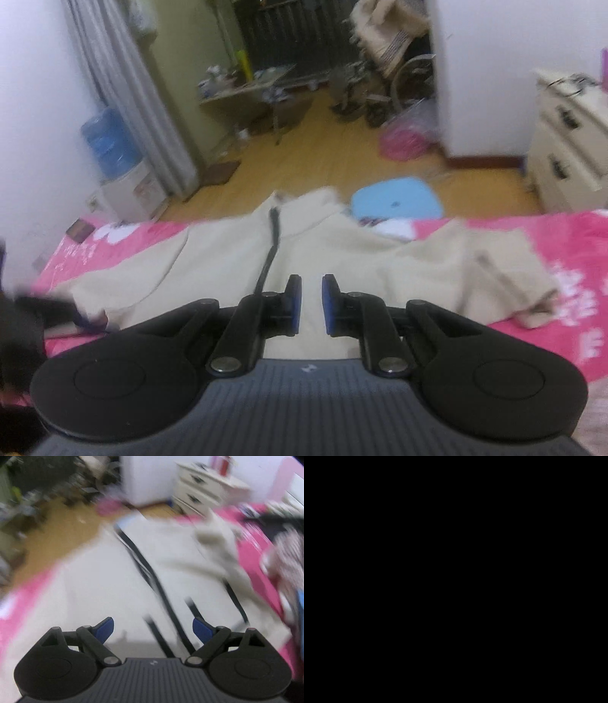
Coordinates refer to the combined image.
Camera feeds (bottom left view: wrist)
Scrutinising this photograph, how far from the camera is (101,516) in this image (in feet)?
4.324

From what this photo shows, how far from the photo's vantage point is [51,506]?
63.93 inches

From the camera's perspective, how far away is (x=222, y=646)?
0.070 m

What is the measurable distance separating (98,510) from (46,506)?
1.400m

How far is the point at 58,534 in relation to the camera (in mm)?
1216

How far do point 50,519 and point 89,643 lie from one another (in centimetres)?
209.8

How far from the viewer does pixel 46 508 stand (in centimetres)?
161.9

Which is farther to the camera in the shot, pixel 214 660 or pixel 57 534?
pixel 57 534

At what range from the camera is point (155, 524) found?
1.273 feet

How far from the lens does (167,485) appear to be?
1.207 m

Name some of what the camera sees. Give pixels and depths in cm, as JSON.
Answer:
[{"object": "cream zip-up jacket", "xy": [99, 577], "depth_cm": 31.8}]

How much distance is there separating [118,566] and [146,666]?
0.989 ft

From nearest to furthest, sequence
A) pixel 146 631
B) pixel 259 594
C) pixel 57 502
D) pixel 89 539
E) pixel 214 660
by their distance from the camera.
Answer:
pixel 214 660, pixel 146 631, pixel 259 594, pixel 89 539, pixel 57 502

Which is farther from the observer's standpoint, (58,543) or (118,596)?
(58,543)

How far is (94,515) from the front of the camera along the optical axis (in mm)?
1343

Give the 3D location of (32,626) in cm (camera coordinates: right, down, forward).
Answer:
(-28.6, 9.8, 24.0)

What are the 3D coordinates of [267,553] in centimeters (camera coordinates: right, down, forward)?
(37.4, -10.6, 34.3)

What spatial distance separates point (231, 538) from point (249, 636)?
0.315 meters
